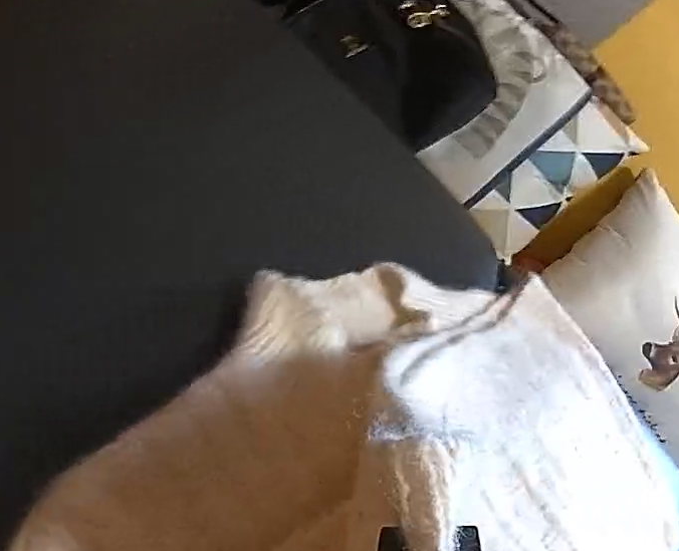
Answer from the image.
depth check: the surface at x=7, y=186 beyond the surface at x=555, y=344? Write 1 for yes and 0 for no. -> 0
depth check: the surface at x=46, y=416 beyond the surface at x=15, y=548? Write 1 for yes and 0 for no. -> 1
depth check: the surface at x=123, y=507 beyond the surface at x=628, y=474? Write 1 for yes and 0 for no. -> 0
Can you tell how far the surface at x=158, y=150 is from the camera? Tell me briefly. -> Looks like 30.8cm.
